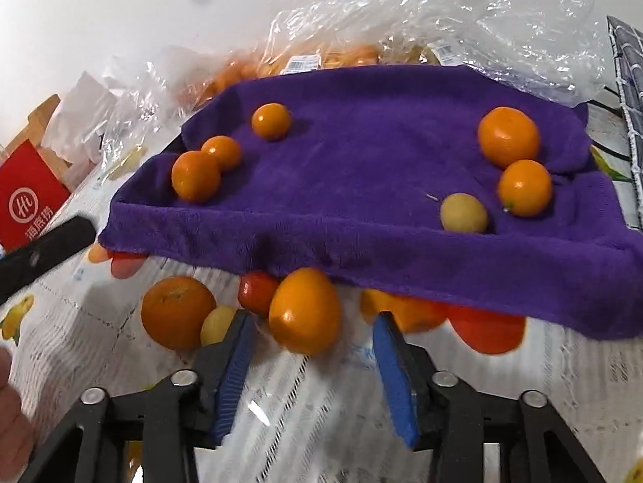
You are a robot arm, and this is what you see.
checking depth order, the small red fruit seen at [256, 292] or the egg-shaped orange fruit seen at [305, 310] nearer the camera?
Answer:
the egg-shaped orange fruit
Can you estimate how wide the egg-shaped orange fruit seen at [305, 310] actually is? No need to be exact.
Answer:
3 centimeters
